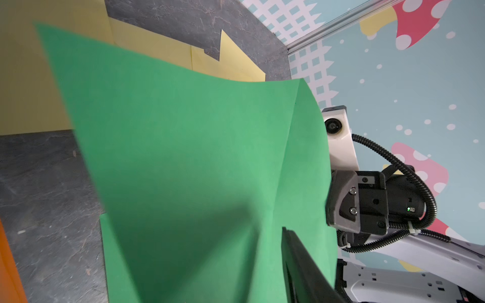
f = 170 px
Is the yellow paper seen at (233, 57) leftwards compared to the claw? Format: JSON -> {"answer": true}
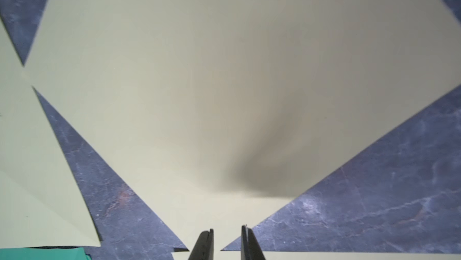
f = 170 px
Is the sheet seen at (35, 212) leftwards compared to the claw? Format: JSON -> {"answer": true}
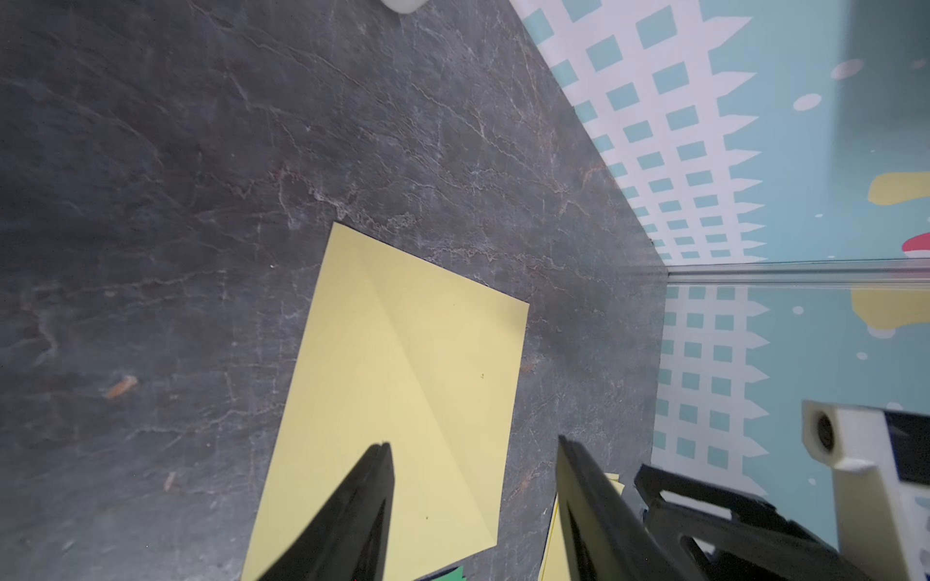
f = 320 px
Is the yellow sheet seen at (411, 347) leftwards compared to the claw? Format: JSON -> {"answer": true}
